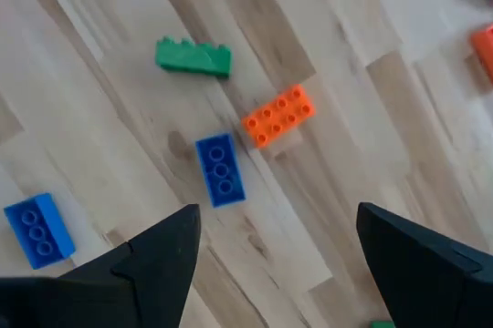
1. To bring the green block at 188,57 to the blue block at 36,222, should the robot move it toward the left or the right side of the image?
Left
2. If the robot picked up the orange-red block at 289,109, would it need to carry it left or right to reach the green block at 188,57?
Left
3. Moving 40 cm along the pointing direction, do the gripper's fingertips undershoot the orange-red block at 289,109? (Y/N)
N
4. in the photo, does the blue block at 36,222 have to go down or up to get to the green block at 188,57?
Up
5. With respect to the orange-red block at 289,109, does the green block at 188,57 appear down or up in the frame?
Up
